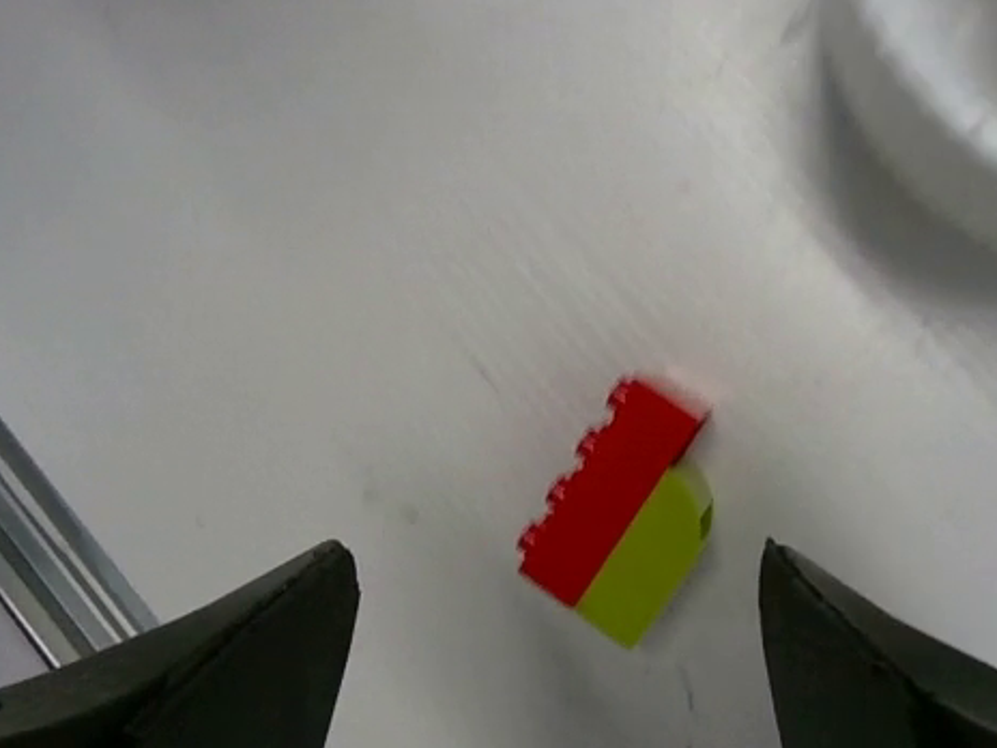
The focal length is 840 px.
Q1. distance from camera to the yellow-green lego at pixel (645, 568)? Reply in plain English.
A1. Its depth is about 0.225 meters.

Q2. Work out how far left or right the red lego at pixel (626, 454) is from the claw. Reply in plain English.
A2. I'd say 0.015 meters right.

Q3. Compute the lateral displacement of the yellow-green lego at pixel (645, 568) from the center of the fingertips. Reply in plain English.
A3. Close to 0.020 meters right.

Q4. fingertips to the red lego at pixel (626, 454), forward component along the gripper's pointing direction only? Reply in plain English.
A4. It's 0.061 meters.

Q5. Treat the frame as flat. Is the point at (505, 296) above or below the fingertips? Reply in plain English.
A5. The point at (505, 296) appears above the fingertips in the frame.

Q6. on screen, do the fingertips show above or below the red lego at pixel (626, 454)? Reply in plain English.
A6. The fingertips appear below the red lego at pixel (626, 454) in the picture.

